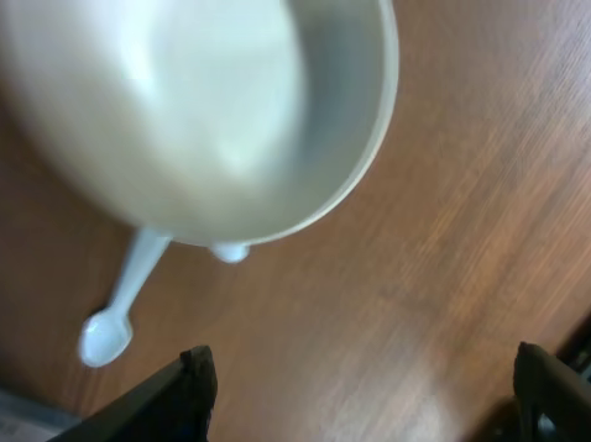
How much farther forward along the gripper's axis is the white spoon at pixel (106, 333) than the fingertips?
Answer: 0.177 m
Say whether the arm needs to shift left or right to align with the white spoon at pixel (106, 333).
Answer: left
